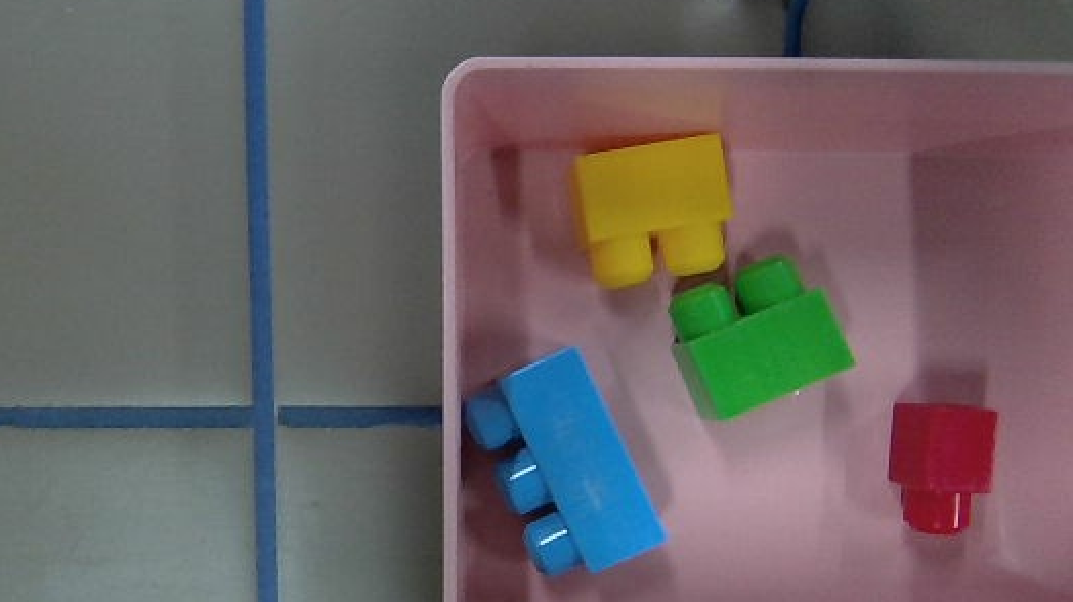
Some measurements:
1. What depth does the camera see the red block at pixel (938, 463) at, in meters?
0.410 m
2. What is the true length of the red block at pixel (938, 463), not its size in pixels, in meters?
0.058 m
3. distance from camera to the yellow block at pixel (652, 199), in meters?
0.405 m
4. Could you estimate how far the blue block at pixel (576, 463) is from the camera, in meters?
0.410 m
